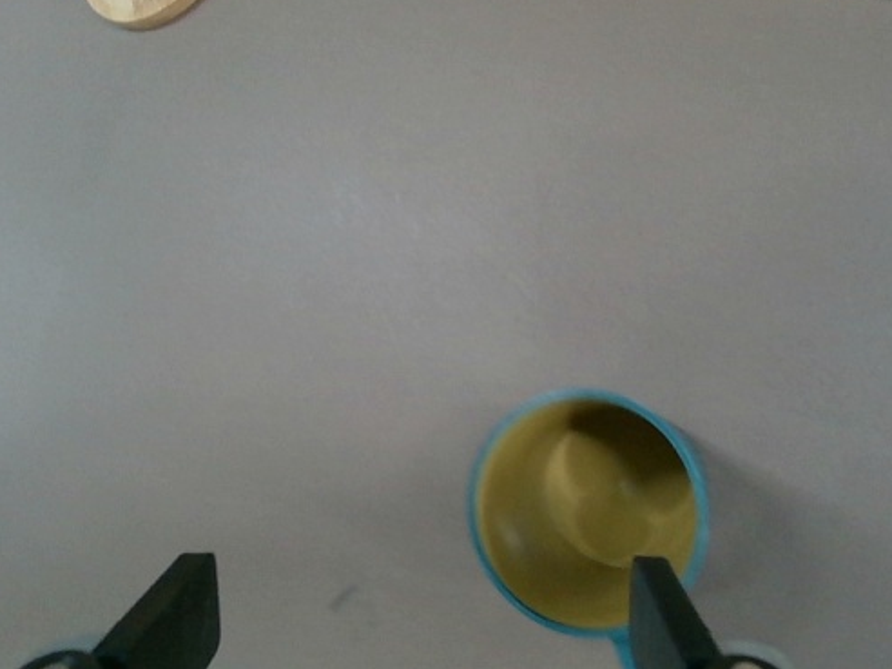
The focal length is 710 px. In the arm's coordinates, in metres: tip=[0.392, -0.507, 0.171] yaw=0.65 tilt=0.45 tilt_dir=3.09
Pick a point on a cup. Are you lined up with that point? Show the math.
Cup: at (584, 481)
Where the gripper would land: (582, 531)
Offset right in the picture ≈ 0.002 m
Offset up in the picture ≈ 0.022 m
Picture right, in the arm's axes = (cos(yaw), sin(yaw)) = (cos(0.65), sin(0.65)) = (0.796, 0.605)
Picture up, in the arm's axes = (-sin(yaw), cos(yaw)) = (-0.605, 0.796)
Move = offset right * picture right + offset up * picture up = 0.002 * (0.796, 0.605) + 0.022 * (-0.605, 0.796) = (-0.012, 0.019) m
New position = tip + move = (0.392, -0.507) + (-0.012, 0.019) = (0.380, -0.488) m
Distance to move = sqrt((-0.012)^2 + 0.019^2) = 0.022 m
Lined up (within 0.02 m)? 0.022 >= 0.02, so no
